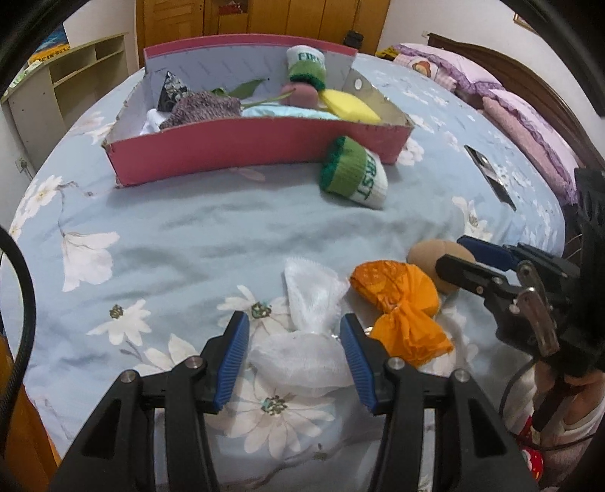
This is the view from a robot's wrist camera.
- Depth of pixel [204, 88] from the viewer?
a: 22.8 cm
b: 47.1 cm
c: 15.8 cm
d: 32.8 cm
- a
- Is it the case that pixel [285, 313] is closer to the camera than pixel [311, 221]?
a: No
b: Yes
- b
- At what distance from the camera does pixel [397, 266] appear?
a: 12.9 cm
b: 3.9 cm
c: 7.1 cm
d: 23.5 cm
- a
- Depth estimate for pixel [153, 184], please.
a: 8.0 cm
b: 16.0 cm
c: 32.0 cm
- b
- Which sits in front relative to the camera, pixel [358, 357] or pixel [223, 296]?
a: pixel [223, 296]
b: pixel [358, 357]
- b
